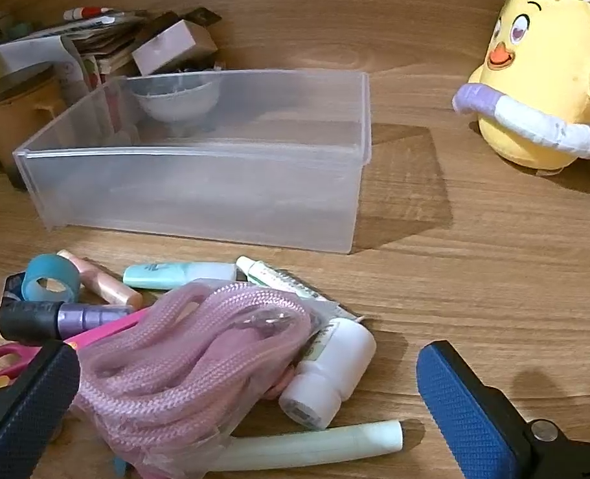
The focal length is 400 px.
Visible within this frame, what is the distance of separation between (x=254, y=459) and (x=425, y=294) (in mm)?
139

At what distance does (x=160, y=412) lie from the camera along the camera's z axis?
0.124m

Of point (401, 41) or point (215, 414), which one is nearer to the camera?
point (215, 414)

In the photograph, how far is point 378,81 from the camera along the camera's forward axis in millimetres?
432

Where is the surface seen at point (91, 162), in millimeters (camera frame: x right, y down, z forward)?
(-135, -52, 240)

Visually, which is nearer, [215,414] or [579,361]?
[215,414]

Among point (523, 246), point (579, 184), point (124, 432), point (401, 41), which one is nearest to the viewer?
point (124, 432)

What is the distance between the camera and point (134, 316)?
189mm

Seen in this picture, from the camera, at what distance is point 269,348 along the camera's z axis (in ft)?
0.537

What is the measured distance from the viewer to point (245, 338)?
0.171 metres

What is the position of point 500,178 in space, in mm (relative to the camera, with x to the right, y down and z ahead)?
(188, -53, 328)

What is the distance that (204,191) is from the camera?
245 mm

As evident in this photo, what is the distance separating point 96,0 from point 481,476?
0.560 m

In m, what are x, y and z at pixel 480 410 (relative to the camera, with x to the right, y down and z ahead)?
(0.042, 0.037, 0.076)

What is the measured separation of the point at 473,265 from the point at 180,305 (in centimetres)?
18.6

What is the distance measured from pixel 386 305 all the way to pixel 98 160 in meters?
0.204

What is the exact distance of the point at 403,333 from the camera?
21.3 centimetres

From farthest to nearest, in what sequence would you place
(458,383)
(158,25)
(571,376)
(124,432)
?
(158,25) > (571,376) > (124,432) > (458,383)

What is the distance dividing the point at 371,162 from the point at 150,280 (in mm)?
217

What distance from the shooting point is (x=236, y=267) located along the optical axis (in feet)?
0.792

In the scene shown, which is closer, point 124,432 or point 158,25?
point 124,432

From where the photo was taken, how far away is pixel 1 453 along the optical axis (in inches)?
2.16

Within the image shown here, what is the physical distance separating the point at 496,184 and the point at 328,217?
181 mm
